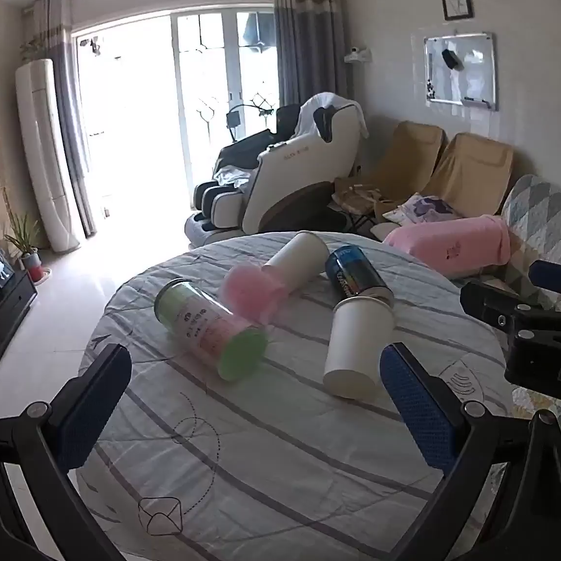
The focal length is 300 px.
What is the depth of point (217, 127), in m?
2.735
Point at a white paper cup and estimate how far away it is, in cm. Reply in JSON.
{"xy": [364, 323], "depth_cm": 27.6}
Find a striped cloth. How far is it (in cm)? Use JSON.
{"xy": [256, 473], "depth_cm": 20.4}
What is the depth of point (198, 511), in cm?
17.2
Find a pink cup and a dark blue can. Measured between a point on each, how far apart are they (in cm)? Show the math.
Pink cup: pixel (253, 292), depth ≈ 36.5 cm
Dark blue can: pixel (351, 273), depth ≈ 37.3 cm
Difference in the image plane ≈ 12.7 cm
Depth difference = 37.3 - 36.5 = 0.8 cm
Straight-line distance = sqrt(difference in the image plane^2 + depth difference^2) = sqrt(12.7^2 + 0.8^2) = 12.7 cm
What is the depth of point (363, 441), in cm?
22.0
